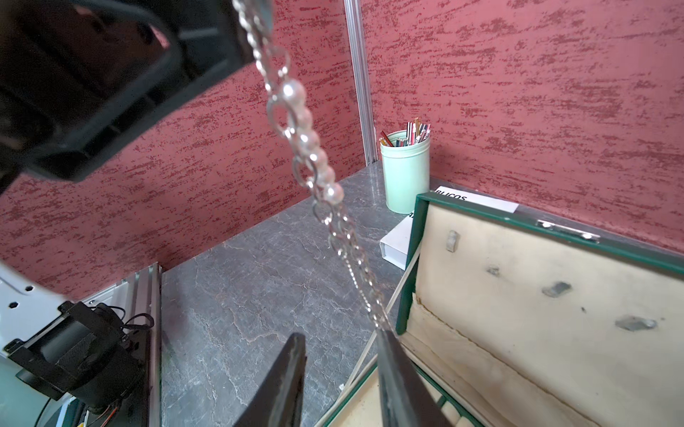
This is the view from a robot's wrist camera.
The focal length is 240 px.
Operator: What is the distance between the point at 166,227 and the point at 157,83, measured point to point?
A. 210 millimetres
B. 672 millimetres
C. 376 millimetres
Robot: B
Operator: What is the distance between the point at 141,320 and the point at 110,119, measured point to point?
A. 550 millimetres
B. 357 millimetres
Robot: A
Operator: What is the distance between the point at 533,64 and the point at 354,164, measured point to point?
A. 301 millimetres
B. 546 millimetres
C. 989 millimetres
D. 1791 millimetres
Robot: B
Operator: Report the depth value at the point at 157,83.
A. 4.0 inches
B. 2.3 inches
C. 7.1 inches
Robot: B
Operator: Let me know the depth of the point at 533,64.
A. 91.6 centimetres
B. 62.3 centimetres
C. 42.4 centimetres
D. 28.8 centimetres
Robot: C
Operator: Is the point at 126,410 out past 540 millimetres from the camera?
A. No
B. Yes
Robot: A
